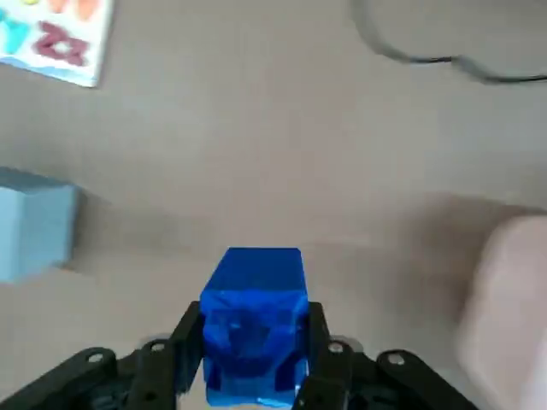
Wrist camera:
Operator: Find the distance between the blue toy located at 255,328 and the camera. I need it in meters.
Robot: approximately 0.130 meters
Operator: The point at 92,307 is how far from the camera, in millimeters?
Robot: approximately 399 millimeters
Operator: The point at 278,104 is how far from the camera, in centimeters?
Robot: approximately 36.1 centimeters
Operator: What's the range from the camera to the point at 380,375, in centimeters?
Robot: approximately 10.0 centimeters
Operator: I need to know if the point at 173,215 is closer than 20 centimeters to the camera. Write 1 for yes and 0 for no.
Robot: 0
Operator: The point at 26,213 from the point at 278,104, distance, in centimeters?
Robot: approximately 28.1 centimeters
